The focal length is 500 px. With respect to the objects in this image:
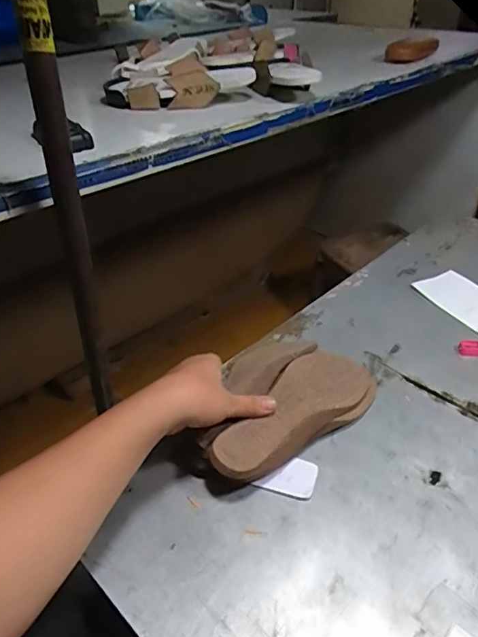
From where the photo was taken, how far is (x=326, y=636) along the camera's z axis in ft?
1.47

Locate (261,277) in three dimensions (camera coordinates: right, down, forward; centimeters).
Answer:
(7.6, -13.8, 169.1)

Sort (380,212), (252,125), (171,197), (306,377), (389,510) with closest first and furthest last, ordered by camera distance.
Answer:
(389,510) < (306,377) < (252,125) < (171,197) < (380,212)

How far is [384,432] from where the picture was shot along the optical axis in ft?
2.07

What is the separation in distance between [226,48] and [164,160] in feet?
1.76

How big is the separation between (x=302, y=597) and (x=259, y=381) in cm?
25.0

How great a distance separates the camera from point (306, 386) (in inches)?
24.67

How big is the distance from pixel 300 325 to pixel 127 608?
0.47 meters

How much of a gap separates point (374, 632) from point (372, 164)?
1.54 metres

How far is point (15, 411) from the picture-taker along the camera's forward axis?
1200 millimetres

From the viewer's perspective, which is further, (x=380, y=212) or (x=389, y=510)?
(x=380, y=212)

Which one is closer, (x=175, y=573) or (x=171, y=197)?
(x=175, y=573)

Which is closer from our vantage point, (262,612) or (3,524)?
(3,524)

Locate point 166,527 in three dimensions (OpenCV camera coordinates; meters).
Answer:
(-0.077, 0.220, 0.532)

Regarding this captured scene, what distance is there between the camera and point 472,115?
1451 mm

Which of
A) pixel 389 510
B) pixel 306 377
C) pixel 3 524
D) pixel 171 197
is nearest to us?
pixel 3 524

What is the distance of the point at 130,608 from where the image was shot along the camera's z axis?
46.9 cm

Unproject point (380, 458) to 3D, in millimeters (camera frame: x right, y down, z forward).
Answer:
(169, 167, 601)

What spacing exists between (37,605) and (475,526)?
16.66 inches

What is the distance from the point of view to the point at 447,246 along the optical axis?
1.01m

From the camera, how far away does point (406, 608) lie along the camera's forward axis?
46.6 cm

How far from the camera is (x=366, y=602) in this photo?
1.545 ft

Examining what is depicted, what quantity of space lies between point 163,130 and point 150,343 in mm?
842
